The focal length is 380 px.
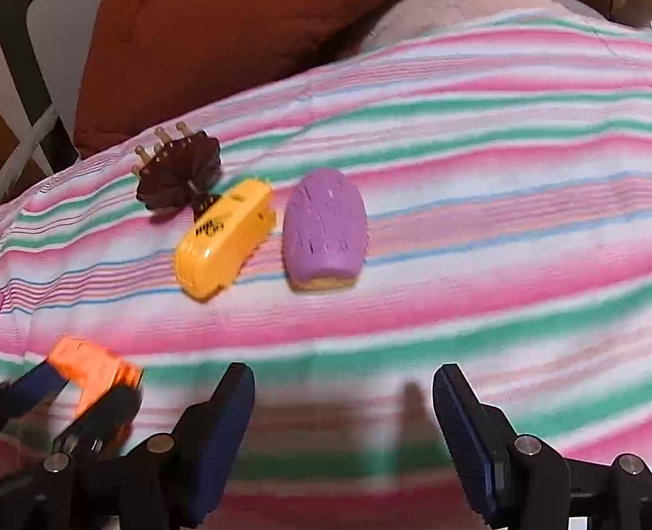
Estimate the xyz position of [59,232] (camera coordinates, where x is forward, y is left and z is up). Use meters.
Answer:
(0.291, 0.255, 0.032)

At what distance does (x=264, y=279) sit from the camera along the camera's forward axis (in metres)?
0.196

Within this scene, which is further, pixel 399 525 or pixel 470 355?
pixel 470 355

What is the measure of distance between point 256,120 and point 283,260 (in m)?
0.157

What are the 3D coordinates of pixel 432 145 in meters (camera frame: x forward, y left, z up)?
(0.228, -0.068, 0.078)

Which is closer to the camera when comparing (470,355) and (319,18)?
(470,355)

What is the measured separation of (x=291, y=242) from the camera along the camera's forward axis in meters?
0.182

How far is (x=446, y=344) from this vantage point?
15.1 cm

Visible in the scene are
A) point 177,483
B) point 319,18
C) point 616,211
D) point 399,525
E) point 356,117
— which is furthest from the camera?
point 319,18

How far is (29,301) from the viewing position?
0.788 feet

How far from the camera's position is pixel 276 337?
17.3 centimetres

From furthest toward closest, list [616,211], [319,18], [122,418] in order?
[319,18]
[616,211]
[122,418]

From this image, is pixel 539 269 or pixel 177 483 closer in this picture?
pixel 177 483

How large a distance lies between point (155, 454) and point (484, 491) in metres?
0.073

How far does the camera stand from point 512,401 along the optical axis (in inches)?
5.07

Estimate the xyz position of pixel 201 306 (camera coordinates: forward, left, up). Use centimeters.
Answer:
(19.4, 6.7, -2.2)

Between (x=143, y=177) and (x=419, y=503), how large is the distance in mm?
221

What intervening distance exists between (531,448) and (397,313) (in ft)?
0.328

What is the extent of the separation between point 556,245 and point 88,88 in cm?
58.8

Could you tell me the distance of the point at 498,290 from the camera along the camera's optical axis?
6.31 inches

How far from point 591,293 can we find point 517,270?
4.0 cm

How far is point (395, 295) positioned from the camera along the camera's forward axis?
6.79 inches

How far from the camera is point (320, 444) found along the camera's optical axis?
138 mm
